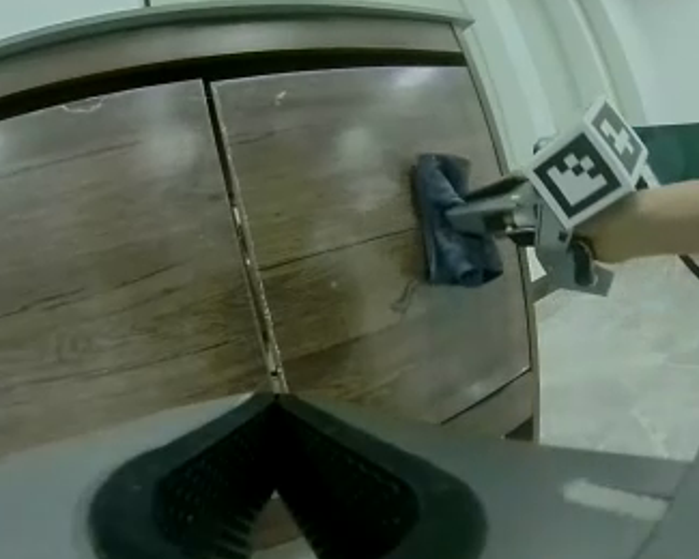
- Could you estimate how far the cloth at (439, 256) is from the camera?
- 370 millimeters
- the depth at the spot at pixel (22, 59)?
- 171 millimeters
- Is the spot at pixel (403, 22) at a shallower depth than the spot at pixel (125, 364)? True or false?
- False
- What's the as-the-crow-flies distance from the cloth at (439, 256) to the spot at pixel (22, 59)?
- 502 millimeters
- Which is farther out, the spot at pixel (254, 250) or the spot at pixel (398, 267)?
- The spot at pixel (398, 267)
